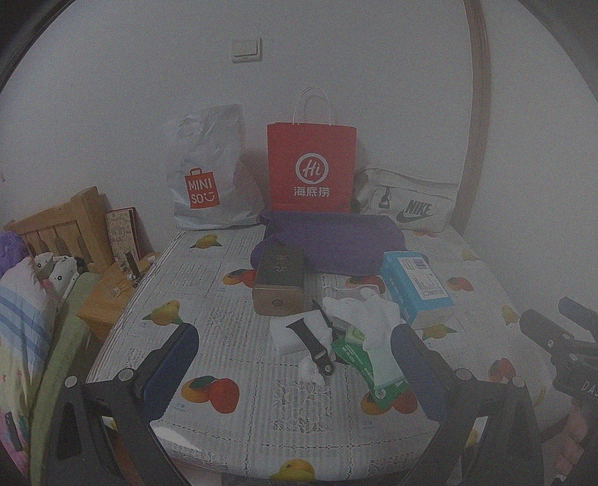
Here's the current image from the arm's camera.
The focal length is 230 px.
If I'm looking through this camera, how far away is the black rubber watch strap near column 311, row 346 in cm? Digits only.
30.2

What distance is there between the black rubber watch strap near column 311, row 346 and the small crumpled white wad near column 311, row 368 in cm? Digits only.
3.2

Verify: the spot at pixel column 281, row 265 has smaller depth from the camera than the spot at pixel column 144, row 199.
Yes

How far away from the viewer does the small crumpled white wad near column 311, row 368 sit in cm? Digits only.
28.7

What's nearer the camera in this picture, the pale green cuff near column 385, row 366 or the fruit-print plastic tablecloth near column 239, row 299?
pale green cuff

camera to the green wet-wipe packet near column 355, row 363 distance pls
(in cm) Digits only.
28.7

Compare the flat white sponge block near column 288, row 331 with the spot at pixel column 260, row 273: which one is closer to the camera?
flat white sponge block near column 288, row 331

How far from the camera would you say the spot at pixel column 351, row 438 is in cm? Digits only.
21.5

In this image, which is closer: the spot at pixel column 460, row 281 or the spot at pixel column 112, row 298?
spot at pixel column 460, row 281

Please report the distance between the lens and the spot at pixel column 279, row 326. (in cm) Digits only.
32.0

